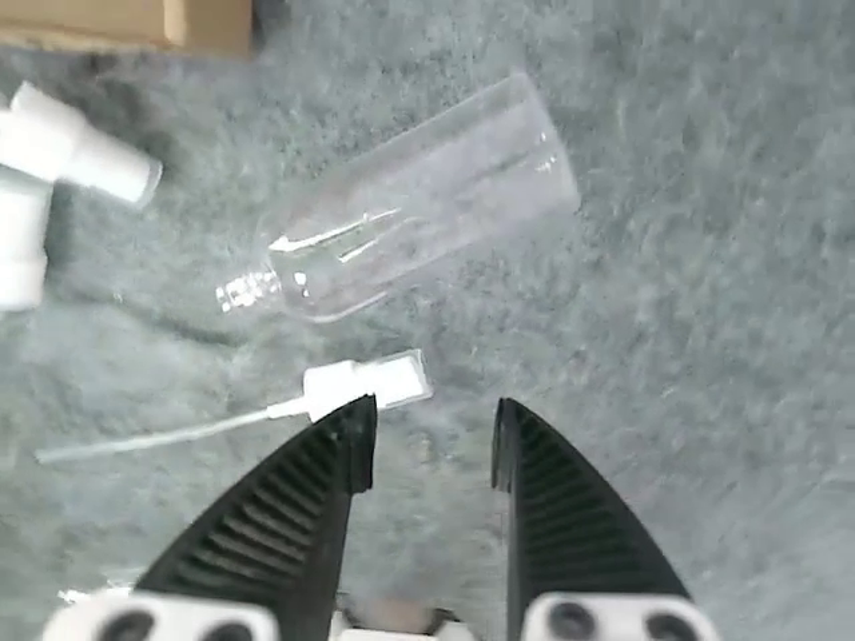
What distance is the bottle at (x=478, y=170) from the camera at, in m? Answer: Close to 0.200m.
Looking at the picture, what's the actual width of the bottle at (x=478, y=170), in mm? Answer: About 44mm.
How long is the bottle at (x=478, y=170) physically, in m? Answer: Around 0.130m long.
